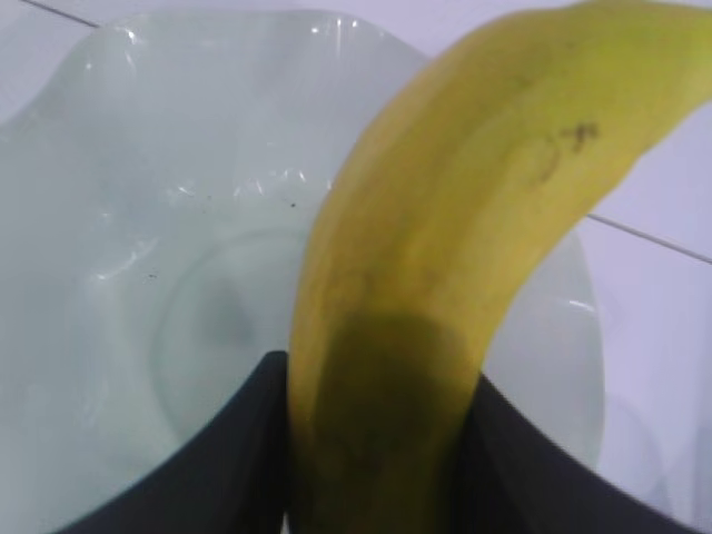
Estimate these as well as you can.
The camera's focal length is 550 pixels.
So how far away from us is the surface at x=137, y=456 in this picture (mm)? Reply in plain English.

Maybe 188 mm.

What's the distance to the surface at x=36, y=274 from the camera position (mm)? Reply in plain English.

Close to 183 mm.

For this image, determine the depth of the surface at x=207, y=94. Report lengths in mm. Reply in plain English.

I'd say 208 mm.

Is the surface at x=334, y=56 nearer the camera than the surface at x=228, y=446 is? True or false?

False

